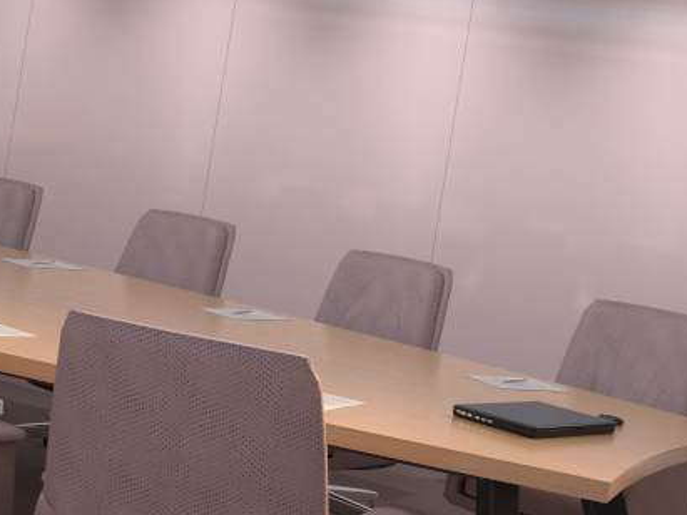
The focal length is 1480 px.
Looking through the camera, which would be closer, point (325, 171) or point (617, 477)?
point (617, 477)

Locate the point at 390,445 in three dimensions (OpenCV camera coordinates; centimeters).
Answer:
(9, 37, 293)

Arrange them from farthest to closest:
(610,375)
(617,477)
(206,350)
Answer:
(610,375), (617,477), (206,350)

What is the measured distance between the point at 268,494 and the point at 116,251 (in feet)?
22.3

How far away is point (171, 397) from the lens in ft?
8.19

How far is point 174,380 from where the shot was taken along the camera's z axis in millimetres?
2489

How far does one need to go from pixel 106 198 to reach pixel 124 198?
0.14m

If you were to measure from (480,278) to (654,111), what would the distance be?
4.26ft

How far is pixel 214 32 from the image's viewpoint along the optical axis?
29.0 feet

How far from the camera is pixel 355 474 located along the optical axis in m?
6.07

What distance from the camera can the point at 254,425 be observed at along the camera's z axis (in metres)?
2.47

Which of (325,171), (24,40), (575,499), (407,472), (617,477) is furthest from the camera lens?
(24,40)

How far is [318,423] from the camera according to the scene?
2.49 metres

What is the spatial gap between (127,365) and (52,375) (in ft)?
2.39

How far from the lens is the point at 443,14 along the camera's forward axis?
8044mm

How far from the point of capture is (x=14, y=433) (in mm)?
3132

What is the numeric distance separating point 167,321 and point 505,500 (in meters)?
1.35

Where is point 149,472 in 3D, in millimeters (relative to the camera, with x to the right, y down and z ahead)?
(-321, 358, 2545)

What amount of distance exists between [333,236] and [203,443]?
232 inches

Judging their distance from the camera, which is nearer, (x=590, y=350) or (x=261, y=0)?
(x=590, y=350)

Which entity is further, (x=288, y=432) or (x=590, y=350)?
(x=590, y=350)

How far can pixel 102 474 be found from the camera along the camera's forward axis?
259 cm

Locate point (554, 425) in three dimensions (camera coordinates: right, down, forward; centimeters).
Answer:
(45, 36, 318)
